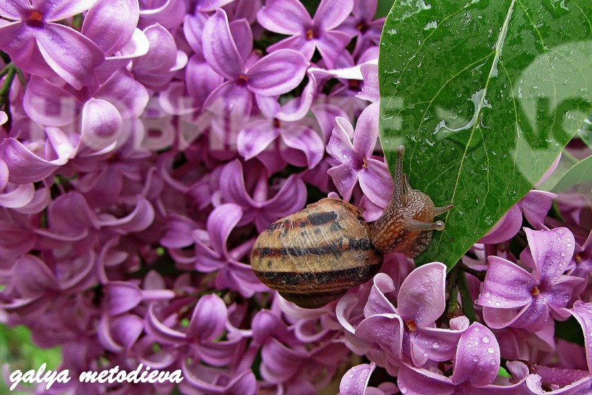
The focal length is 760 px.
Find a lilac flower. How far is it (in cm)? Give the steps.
Position in the image: (407, 318)
Opposite edges: (347, 327), (443, 310)
Apparent size = sqrt((443 - 347)^2 + (327 - 310)^2) = 97 px
True size: about 1.9 cm
Distance from the camera = focal length * true size / apparent size = 760 * 1.9 / 97 = 14.9 cm
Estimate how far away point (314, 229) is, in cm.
15.8
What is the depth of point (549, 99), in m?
0.140
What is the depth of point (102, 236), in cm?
19.4
